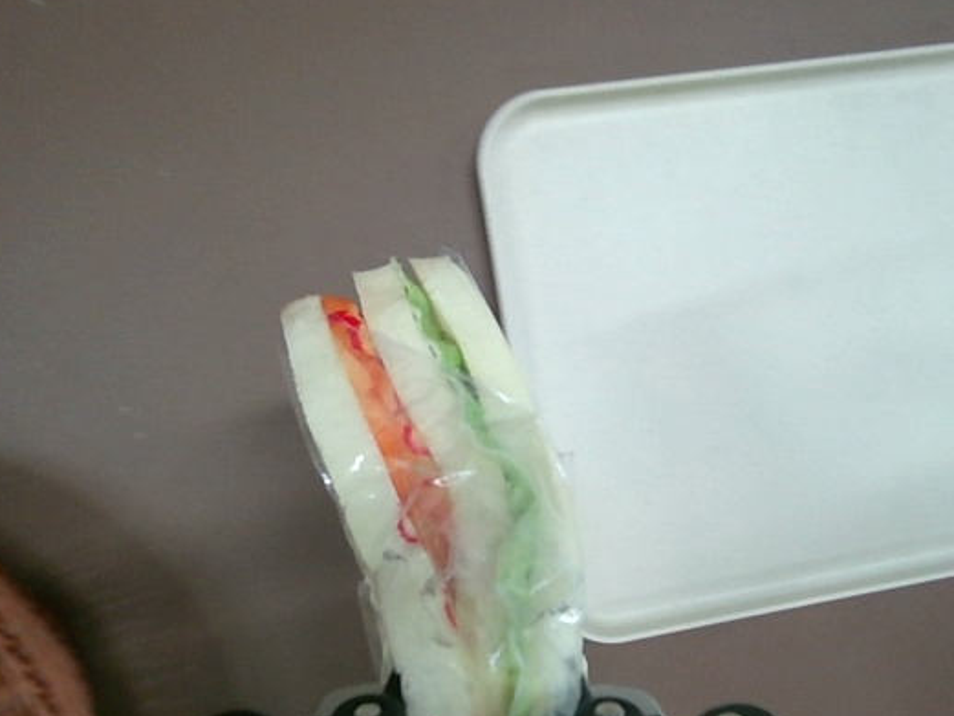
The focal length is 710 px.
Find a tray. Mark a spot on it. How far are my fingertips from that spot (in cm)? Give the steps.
Where the fingertips would meet: at (496, 654), depth ≈ 16.3 cm
Tray: at (837, 328), depth ≈ 36.0 cm
Forward = object depth - fingertip depth = 36.0 - 16.3 = 19.7 cm
Right of the fingertips ≈ 15.9 cm
Down from the fingertips ≈ -10.3 cm
Distance = √(forward² + right² + down²) = √(19.7² + 15.9² + (-10.3)²) = 27.3 cm
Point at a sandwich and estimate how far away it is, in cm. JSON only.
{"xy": [438, 497], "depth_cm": 14.8}
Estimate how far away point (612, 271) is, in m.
0.345
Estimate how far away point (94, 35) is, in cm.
31.6
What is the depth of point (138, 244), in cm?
32.5
